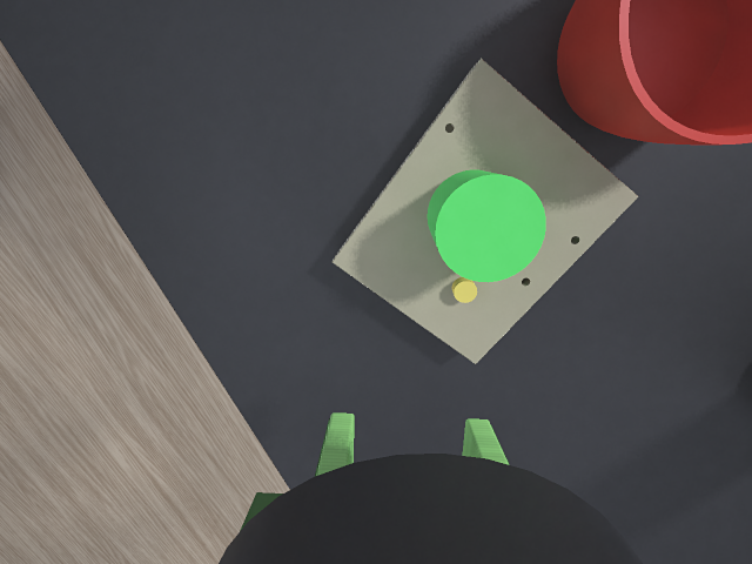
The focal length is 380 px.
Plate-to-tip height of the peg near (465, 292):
0.7 cm
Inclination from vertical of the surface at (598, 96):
3 deg
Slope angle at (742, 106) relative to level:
85 deg
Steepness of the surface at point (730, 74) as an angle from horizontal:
79 deg
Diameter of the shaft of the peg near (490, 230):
4.2 cm
